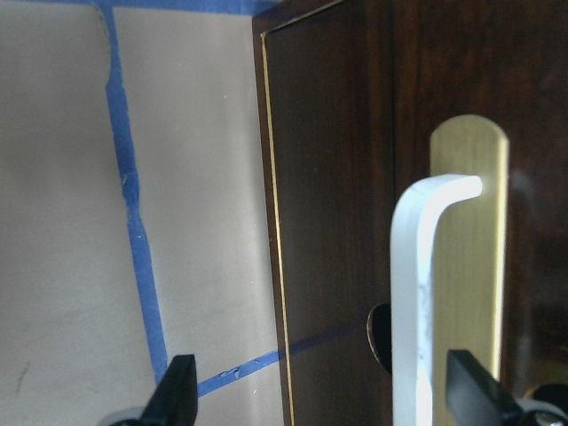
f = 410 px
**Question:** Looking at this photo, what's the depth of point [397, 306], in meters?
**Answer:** Roughly 0.153 meters from the viewpoint.

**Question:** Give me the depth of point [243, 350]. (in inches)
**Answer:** Maybe 11.5 inches.

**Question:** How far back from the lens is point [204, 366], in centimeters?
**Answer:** 27.7 centimeters or so.

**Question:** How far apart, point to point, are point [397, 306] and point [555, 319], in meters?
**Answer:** Close to 0.052 meters.

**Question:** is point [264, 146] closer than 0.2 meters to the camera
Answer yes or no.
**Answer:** No.

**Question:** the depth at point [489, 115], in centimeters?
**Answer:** About 14.6 centimeters from the camera.

